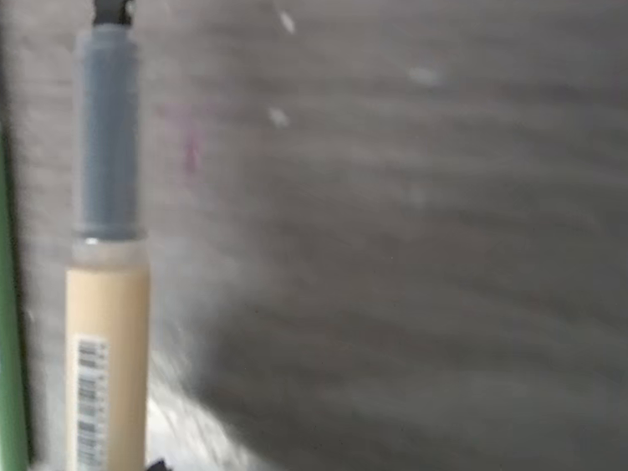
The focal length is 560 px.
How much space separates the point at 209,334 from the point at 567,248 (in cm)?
5.5

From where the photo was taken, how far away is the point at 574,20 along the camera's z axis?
8.6 cm

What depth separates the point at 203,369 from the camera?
109 millimetres

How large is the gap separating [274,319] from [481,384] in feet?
0.101

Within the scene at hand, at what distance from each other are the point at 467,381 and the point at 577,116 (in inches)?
1.49

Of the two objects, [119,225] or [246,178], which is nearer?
[119,225]

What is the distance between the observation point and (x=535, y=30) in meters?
0.087

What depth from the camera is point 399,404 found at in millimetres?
102

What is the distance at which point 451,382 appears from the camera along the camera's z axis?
99 millimetres

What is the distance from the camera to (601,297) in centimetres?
9.3

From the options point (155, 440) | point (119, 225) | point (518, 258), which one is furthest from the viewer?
point (155, 440)

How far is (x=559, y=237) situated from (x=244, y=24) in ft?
0.173

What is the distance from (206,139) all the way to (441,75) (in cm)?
3.7

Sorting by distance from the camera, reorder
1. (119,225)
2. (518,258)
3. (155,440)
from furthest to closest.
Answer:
(155,440)
(518,258)
(119,225)

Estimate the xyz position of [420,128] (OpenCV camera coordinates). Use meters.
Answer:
(0.014, -0.015, 0.093)

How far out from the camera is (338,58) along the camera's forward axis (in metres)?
0.093

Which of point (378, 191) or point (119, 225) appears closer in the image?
point (119, 225)

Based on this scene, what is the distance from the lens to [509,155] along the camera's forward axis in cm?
9.1

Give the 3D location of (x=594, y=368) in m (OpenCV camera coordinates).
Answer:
(0.034, 0.016, 0.095)

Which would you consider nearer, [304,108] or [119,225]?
[119,225]

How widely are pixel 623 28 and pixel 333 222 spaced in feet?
0.139

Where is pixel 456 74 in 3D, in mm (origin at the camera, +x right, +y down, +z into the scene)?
(18, -22, 90)

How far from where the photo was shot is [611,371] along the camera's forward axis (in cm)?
9.4
